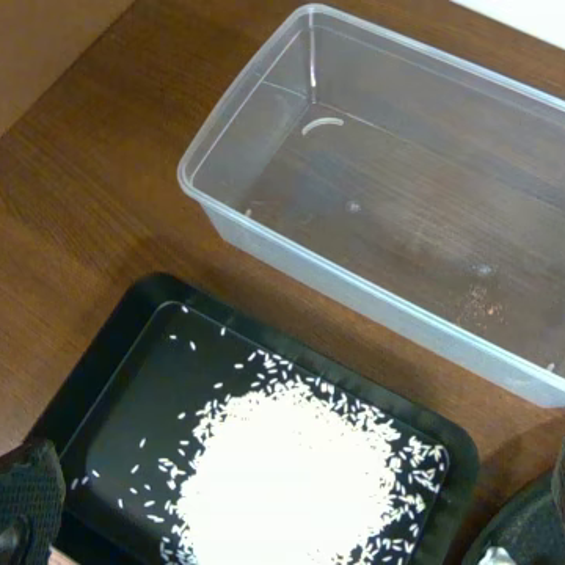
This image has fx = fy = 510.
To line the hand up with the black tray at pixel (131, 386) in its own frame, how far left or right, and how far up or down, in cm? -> left by 13.7 centimetres, then down by 16.7 centimetres
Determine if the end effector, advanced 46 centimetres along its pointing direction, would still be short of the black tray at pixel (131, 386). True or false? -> false
